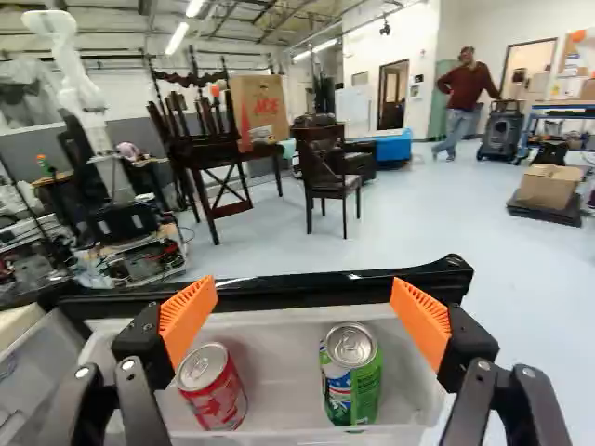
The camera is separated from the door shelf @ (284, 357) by 27 centimeters.
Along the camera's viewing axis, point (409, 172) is 370 centimeters out.
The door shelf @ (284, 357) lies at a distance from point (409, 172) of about 400 centimeters.
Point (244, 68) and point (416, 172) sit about 649 centimeters from each other.
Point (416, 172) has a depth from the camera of 366 centimeters.
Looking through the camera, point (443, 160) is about 426 centimeters away.
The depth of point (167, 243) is 152 centimeters.
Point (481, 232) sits 181 centimeters from the camera.
